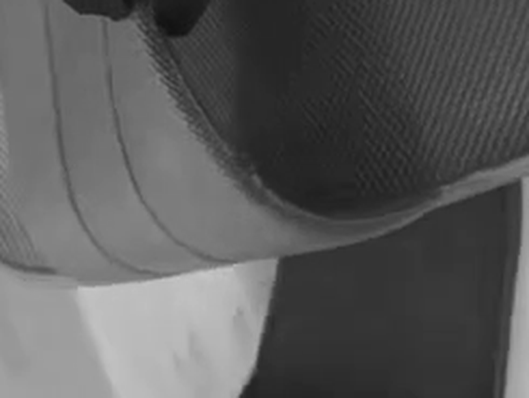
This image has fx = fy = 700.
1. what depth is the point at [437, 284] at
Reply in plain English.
Its depth is about 9 inches.
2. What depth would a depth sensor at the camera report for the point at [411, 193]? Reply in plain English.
Around 5 inches.
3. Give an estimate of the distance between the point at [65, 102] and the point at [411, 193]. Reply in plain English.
approx 3 inches
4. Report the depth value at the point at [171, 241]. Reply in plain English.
5 inches, roughly.
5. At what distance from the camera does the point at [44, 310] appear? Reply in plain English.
Approximately 13 inches.
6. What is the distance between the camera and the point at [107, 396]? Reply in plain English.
It's 14 inches away.
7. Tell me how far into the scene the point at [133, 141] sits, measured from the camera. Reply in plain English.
5 inches from the camera.
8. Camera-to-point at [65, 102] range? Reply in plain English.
I'd say 5 inches.
